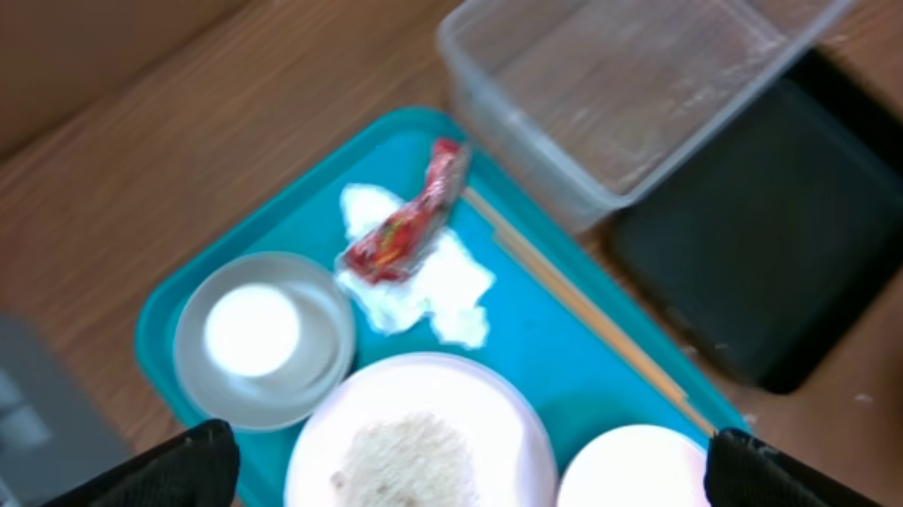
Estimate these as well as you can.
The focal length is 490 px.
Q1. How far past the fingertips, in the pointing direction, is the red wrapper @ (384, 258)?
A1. 25.1 centimeters

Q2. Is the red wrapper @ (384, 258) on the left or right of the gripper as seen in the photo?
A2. left

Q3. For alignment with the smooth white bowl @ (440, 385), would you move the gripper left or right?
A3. left

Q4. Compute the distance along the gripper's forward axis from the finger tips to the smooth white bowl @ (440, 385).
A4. 21.7 centimeters

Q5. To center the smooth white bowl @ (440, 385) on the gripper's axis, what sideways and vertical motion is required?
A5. 2.4 centimeters to the left, 15.9 centimeters down

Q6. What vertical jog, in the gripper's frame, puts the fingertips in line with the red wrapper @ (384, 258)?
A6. 7.3 centimeters down

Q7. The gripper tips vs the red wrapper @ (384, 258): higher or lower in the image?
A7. lower

